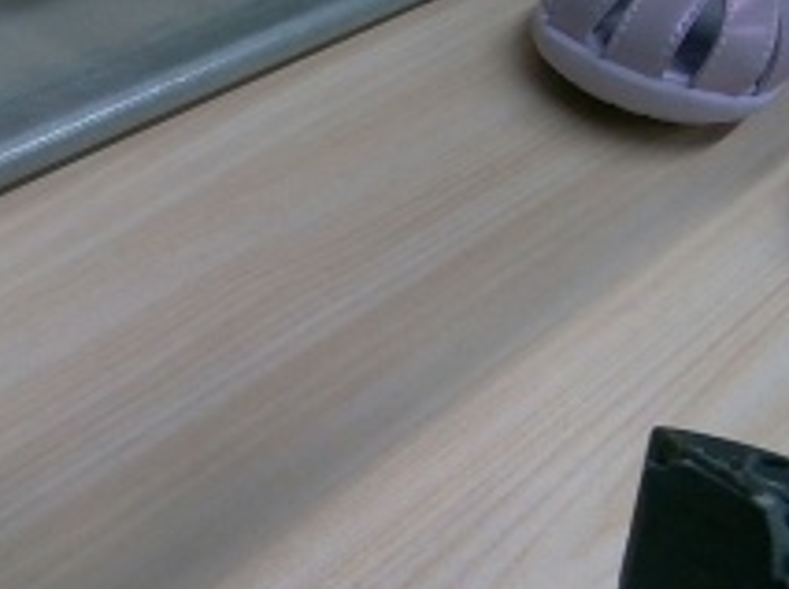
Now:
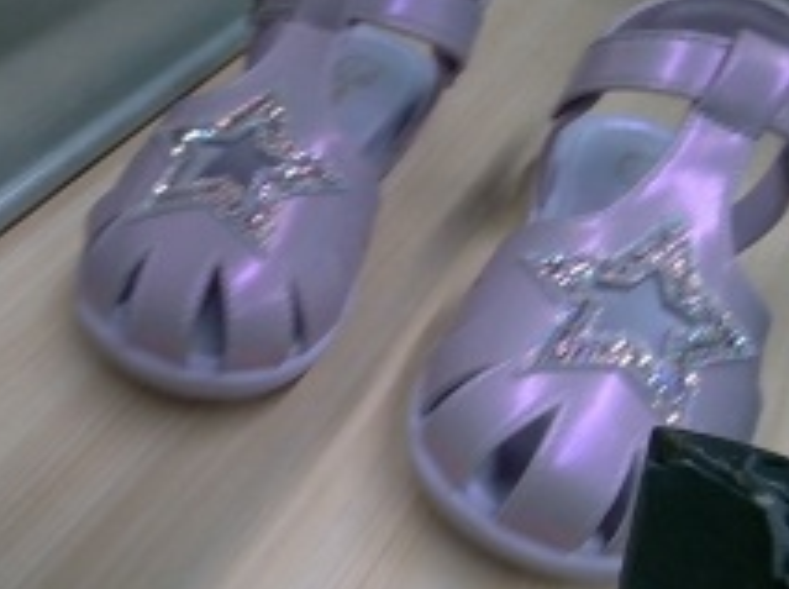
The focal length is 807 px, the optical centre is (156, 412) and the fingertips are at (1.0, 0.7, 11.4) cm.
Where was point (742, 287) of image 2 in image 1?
out of view
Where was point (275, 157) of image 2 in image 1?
out of view
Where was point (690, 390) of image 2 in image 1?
out of view
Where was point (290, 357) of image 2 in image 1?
[746, 94]
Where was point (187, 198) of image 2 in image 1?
out of view
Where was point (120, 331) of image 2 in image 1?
[596, 49]
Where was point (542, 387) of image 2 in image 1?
out of view
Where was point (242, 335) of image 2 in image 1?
[724, 53]
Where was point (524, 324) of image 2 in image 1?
out of view
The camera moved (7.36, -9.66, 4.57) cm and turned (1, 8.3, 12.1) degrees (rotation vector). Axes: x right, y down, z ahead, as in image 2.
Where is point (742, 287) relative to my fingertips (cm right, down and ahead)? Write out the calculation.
Match in image 1: out of view, so can't triangulate
Depth ≈ 16.5 cm
Right of the camera = (x − centre x) × depth ÷ focal length = (742 − 156) × 16.5 ÷ 807 = 12.0 cm
Down from the camera = (y − centre y) × depth ÷ focal length = (287 − 412) × 16.5 ÷ 807 = -2.6 cm
Offset = (right, down, depth) − fingertips = (12.0, -2.6, 16.5) − (1.0, 0.7, 11.4) = (11.0, -3.3, 5.1) cm
Between the fingers? no
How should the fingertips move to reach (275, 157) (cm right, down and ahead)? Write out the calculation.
Match in image 1: out of view, so can't triangulate
Depth ≈ 18.6 cm
Right of the camera = (x − centre x) × depth ÷ focal length = (275 − 156) × 18.6 ÷ 807 = 2.7 cm
Down from the camera = (y − centre y) × depth ÷ focal length = (157 − 412) × 18.6 ÷ 807 = -5.9 cm
Offset = (right, down, depth) − fingertips = (2.7, -5.9, 18.6) − (1.0, 0.7, 11.4) = (1.7, -6.6, 7.2) cm
Between the fingers? no
